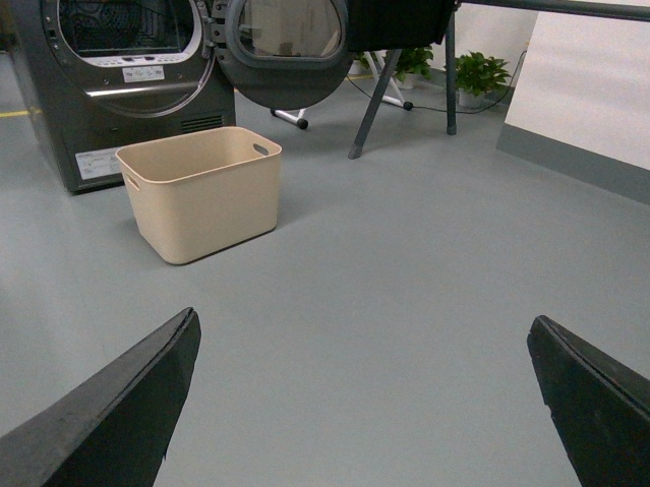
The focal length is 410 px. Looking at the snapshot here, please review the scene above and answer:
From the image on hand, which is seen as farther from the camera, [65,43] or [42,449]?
[65,43]

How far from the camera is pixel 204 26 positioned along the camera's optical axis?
128.9 centimetres

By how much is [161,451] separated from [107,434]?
0.02m

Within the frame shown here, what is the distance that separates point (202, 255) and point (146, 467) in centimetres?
103.2

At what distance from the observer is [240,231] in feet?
3.66

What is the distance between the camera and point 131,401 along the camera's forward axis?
0.07 m

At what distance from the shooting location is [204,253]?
106.8 cm

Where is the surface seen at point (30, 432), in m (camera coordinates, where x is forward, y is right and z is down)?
(0.062, -0.046, 0.029)

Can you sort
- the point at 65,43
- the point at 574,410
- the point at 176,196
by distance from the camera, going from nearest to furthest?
1. the point at 574,410
2. the point at 176,196
3. the point at 65,43

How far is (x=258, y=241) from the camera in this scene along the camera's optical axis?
1158 mm

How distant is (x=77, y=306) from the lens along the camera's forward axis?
2.930ft

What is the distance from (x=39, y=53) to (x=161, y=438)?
138.3cm

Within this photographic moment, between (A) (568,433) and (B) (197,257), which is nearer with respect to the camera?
(A) (568,433)

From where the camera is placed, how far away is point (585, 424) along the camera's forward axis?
0.266 feet

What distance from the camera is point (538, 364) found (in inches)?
3.78

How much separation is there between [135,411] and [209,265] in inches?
39.73

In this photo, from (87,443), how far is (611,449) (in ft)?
0.30

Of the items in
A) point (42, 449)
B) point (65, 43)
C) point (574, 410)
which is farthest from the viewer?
point (65, 43)

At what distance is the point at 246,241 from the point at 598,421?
111.2 cm

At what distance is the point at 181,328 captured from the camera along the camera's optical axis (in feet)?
0.29

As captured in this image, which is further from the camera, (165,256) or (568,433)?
(165,256)

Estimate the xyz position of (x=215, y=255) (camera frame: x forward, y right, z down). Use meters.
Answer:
(1.086, -0.295, 0.033)

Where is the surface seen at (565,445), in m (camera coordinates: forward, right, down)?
(0.087, 0.052, 0.044)
